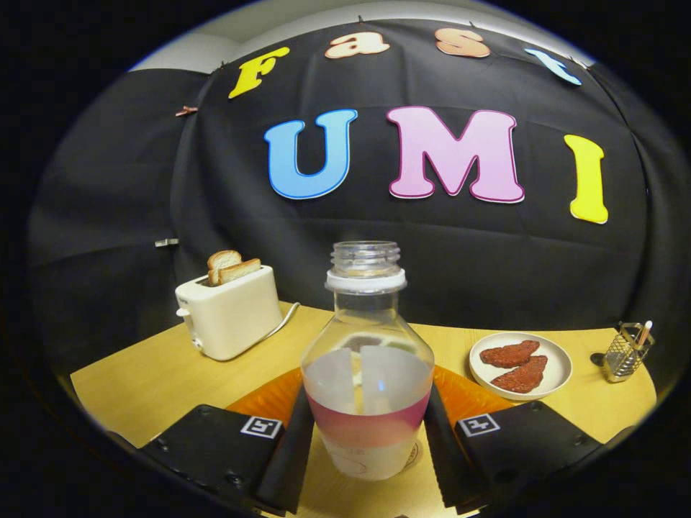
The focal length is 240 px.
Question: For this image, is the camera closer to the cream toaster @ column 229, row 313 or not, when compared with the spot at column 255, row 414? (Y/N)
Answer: N.

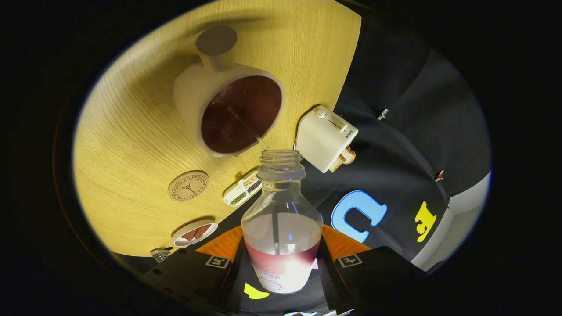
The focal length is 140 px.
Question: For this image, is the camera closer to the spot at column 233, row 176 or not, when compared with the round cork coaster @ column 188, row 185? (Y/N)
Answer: N.

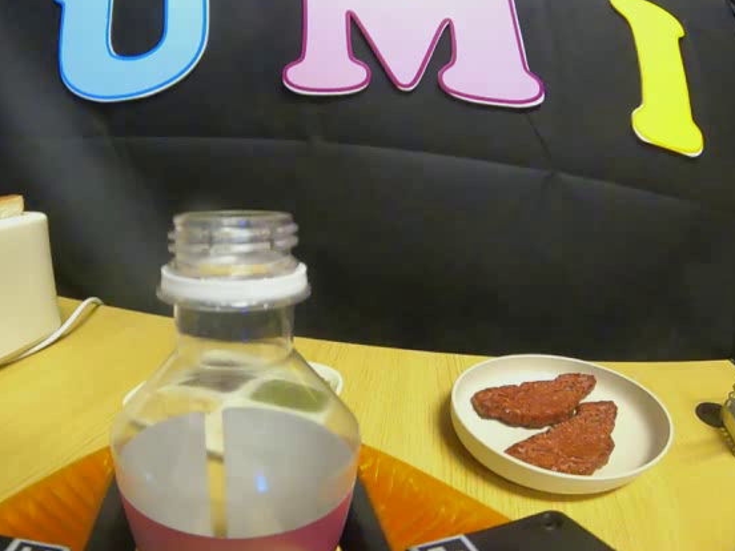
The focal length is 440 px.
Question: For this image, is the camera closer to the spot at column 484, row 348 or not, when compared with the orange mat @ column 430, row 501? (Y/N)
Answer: N.

